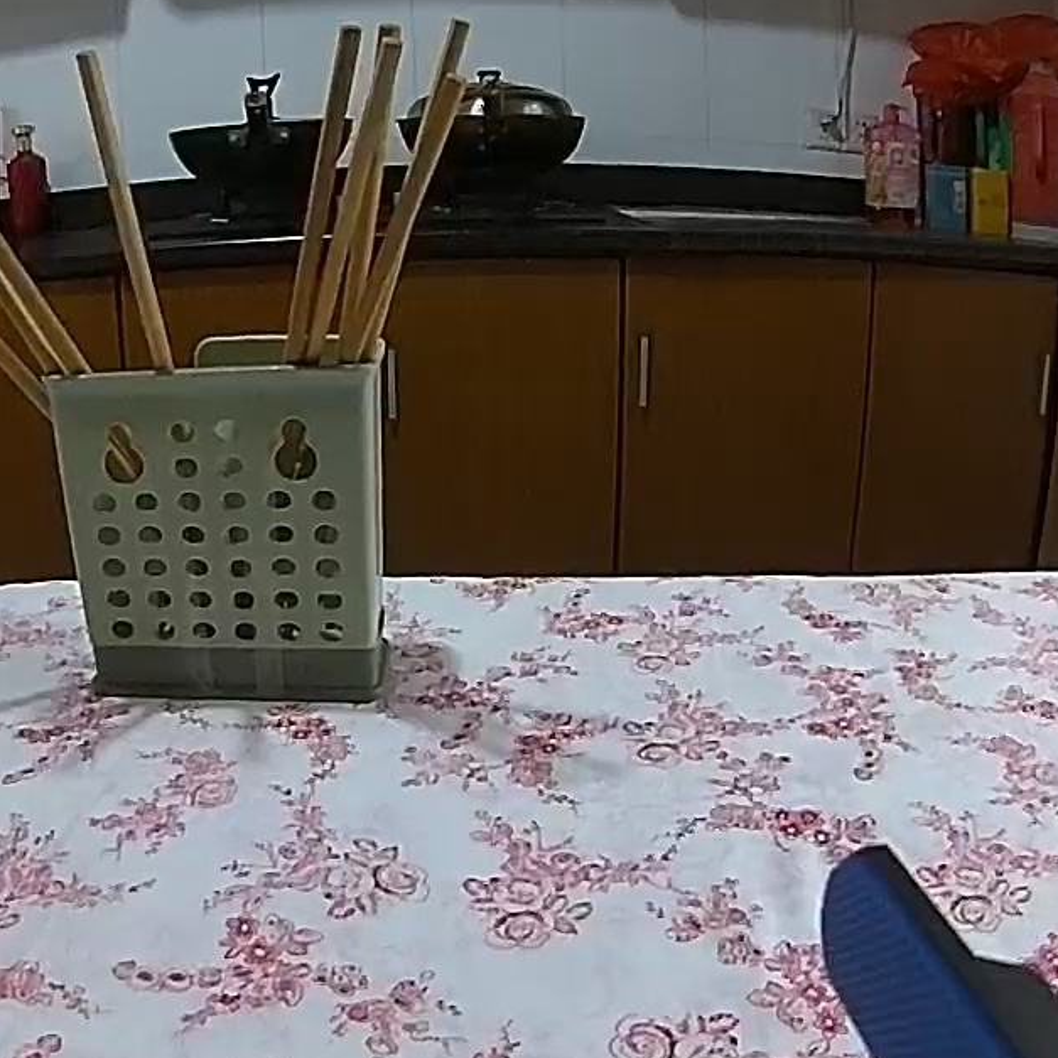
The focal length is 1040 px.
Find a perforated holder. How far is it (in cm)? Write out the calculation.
Location: (218, 486)
Edge pixels: (69, 521), (382, 517)
Apparent span = √((382 - 69)² + (521 - 517)²) = 313 px
True span ≈ 12.9 cm
Distance = focal length × true span / apparent span = 1040 × 12.9 / 313 = 42.9 cm
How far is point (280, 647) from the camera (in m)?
0.430
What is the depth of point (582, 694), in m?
0.437
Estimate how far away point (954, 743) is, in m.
0.379
